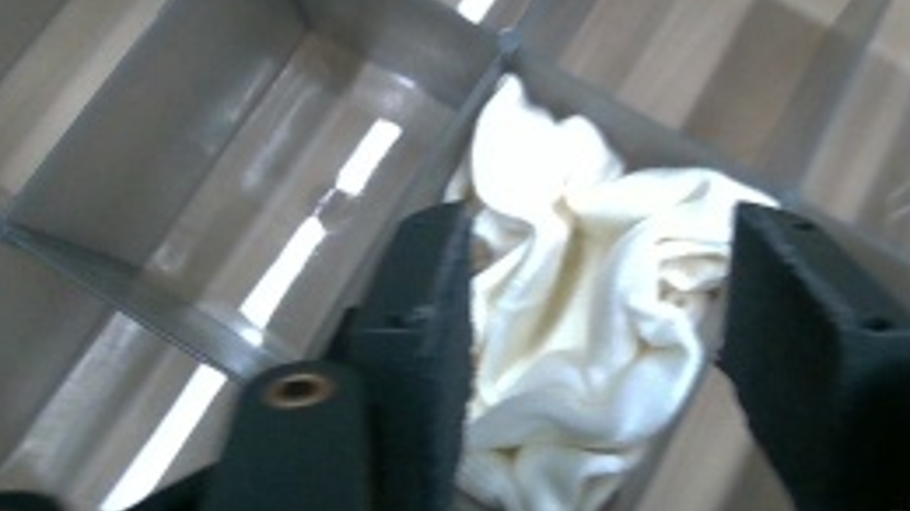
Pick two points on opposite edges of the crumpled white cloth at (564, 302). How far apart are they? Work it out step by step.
Actual size: about 6.7 cm
Endpoints: (476, 497), (624, 172)
Size in pixels = sqrt((624 - 476)^2 + (497 - 172)^2) = 357 px
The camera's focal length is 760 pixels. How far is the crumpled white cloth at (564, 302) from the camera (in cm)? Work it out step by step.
Distance = focal length * actual size / size in pixels = 760 * 6.7 / 357 = 14.3 cm
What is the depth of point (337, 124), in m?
0.189
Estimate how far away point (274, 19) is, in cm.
17.7
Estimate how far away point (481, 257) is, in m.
0.154
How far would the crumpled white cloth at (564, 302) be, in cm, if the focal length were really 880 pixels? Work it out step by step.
Distance = focal length * actual size / size in pixels = 880 * 6.7 / 357 = 16.5 cm
